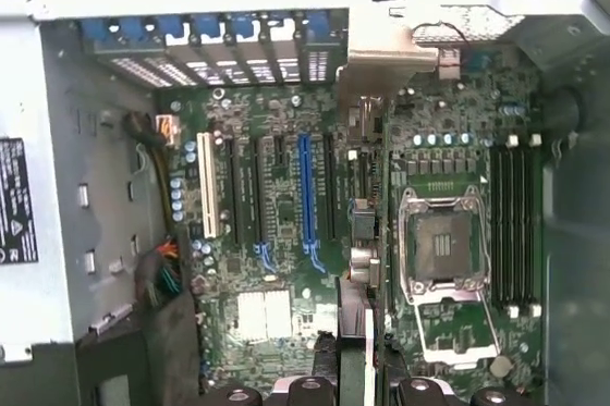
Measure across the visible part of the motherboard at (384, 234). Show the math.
True span ~ 30.6 cm
Endpoints: (191, 259), (540, 215)
Span in pixels = sqrt((540 - 191)**2 + (259 - 215)**2) = 352 px
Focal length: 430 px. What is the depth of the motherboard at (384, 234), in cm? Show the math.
Depth = focal length * true span / span in pixels = 430 * 30.6 / 352 = 37.4 cm
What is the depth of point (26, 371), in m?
0.223
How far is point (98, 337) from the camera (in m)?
0.240
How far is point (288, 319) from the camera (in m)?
0.372
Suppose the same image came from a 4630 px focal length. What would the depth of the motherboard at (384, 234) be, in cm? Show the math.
Depth = focal length * true span / span in pixels = 4630 * 30.6 / 352 = 402.5 cm
